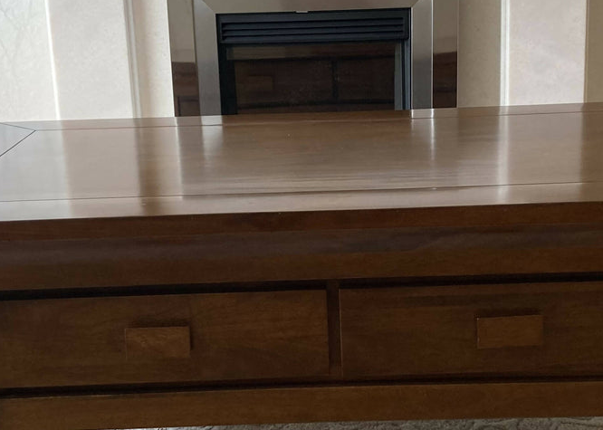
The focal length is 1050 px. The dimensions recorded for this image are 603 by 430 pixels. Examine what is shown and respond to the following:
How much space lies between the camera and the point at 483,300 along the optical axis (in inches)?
53.4

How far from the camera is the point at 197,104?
9.37 feet

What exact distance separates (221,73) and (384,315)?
5.31ft

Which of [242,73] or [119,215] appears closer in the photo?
[119,215]

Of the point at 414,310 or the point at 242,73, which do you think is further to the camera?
the point at 242,73

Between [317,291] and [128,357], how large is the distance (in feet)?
0.88

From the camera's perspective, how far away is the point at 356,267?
132 cm

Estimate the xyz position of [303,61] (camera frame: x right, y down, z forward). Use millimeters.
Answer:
(7, -422, 2909)

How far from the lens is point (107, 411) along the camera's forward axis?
4.60 feet

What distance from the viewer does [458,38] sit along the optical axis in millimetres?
2768

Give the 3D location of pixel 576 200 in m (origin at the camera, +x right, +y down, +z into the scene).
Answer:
(0.33, -0.02, 1.26)

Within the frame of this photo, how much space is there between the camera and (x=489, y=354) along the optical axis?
137 cm

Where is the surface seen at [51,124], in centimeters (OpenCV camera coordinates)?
(-48, -17, 206)

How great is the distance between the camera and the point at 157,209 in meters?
1.29

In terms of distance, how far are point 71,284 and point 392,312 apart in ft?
1.35

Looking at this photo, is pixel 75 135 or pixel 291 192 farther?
pixel 75 135

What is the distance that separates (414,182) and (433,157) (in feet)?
0.59

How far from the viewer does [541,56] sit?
274 centimetres

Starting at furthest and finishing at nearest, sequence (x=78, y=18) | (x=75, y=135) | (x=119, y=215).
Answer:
1. (x=78, y=18)
2. (x=75, y=135)
3. (x=119, y=215)

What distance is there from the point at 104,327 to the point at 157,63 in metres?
1.55

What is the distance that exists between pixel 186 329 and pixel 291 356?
0.47 feet

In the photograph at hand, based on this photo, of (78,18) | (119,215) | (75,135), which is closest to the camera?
(119,215)

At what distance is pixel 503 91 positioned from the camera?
2.78 meters
